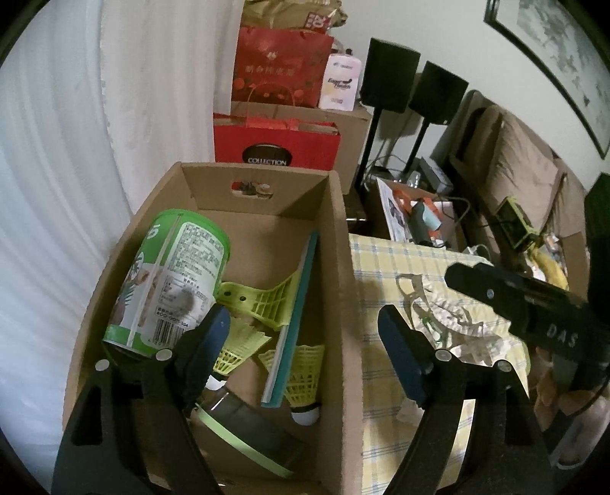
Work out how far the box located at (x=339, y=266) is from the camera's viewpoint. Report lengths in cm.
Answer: About 20.2 centimetres
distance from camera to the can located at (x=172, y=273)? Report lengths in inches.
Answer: About 6.7 inches
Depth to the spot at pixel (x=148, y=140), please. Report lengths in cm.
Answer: About 21.5 centimetres
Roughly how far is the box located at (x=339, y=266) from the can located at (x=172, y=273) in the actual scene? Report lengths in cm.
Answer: About 14.2 centimetres
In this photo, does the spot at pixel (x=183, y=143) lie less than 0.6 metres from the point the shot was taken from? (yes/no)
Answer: Yes
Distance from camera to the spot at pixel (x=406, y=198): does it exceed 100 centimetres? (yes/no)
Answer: No
